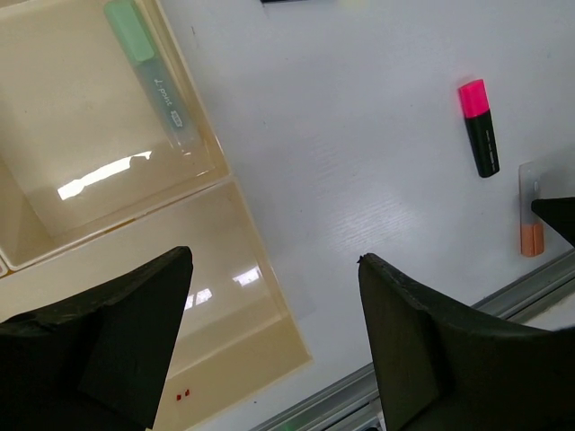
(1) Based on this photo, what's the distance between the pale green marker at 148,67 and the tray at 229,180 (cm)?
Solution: 10.9
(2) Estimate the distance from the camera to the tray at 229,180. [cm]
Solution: 24.7
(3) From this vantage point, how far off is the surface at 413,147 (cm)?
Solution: 36.6
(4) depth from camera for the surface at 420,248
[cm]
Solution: 39.4
